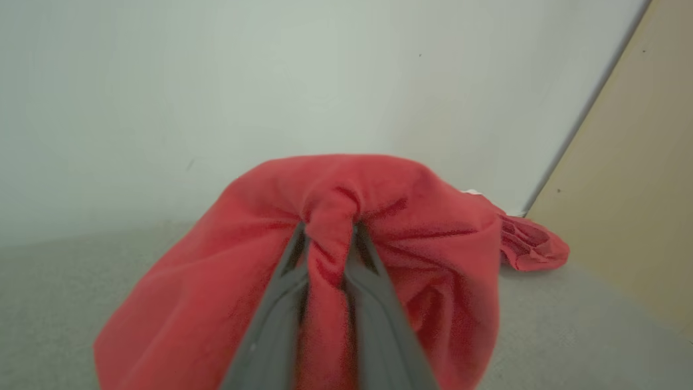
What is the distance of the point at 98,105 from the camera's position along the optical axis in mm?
348

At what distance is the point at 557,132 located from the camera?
1177 mm

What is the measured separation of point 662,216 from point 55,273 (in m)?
1.455

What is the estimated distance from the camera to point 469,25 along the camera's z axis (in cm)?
66.1

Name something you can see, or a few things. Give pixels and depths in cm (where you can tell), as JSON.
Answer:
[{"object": "tan panel", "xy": [662, 165], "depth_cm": 101.3}, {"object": "garment", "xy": [197, 297]}]

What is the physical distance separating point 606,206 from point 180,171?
1438mm

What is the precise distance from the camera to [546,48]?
0.872 m

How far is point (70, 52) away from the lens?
0.314m

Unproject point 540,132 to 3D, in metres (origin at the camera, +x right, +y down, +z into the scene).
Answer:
(0.637, -0.204, 1.091)

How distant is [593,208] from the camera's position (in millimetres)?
1252

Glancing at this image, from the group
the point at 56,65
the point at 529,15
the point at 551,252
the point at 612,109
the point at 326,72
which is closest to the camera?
the point at 56,65

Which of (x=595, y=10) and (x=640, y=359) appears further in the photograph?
(x=595, y=10)

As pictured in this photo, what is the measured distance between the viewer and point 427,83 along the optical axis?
66.4 cm

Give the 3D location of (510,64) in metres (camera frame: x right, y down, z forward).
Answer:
(0.395, -0.315, 0.807)

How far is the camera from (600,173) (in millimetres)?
1226

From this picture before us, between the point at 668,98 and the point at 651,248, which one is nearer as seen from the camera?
the point at 668,98

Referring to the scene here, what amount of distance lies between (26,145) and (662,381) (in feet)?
2.322

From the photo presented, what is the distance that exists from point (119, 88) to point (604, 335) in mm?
607
